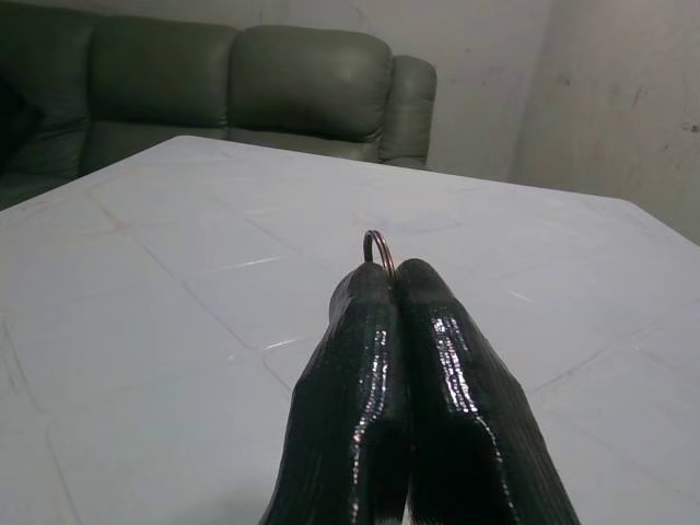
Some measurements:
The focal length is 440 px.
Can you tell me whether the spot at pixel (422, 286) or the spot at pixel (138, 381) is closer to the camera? spot at pixel (422, 286)
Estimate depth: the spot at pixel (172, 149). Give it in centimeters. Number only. 83.5
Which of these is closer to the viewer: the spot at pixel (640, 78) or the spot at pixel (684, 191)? spot at pixel (684, 191)
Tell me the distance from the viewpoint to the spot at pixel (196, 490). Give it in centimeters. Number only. 18.5
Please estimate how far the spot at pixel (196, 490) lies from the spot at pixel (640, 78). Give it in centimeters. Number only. 112.6
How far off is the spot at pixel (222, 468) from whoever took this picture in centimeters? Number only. 19.6
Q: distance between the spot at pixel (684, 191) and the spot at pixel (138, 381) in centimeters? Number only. 92.5
